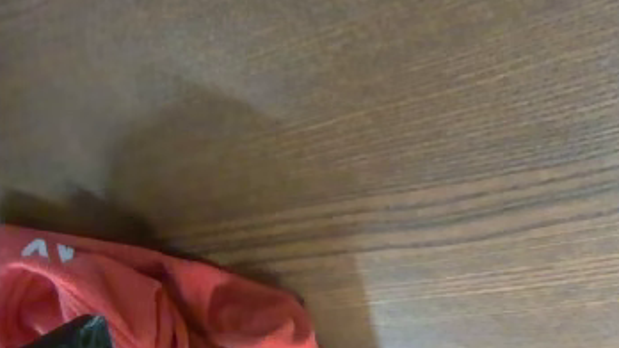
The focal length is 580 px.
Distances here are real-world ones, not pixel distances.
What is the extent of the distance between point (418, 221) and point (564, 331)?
0.268 feet

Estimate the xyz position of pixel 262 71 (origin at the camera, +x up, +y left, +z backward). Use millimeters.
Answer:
(47, 21, -268)

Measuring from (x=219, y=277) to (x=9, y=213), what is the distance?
167 mm

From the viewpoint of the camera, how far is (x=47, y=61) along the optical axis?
327 mm

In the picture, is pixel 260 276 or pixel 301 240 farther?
pixel 260 276

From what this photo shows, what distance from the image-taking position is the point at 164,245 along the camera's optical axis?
0.344 meters

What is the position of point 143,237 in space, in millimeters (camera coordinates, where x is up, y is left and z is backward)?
(-36, 94, -350)

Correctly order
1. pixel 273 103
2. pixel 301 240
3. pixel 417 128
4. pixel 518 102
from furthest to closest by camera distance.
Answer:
pixel 301 240 → pixel 273 103 → pixel 417 128 → pixel 518 102

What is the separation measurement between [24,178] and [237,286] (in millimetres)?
159

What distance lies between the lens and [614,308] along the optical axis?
236mm

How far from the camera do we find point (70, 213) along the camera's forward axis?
1.213ft

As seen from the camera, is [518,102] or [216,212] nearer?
[518,102]

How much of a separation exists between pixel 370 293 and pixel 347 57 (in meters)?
0.120

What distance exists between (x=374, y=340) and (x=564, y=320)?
0.321 feet

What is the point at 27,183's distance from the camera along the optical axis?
37.7 cm

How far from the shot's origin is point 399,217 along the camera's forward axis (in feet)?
0.871

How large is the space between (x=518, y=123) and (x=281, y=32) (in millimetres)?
109

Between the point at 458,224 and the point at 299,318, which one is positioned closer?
the point at 458,224

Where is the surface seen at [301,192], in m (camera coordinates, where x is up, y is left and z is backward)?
(-0.009, 0.003, -0.286)

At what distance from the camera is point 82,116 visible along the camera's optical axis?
0.332 meters

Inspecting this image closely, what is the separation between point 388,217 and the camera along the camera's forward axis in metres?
0.268

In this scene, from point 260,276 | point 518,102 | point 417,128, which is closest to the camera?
point 518,102

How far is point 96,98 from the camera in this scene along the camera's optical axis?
32.1cm
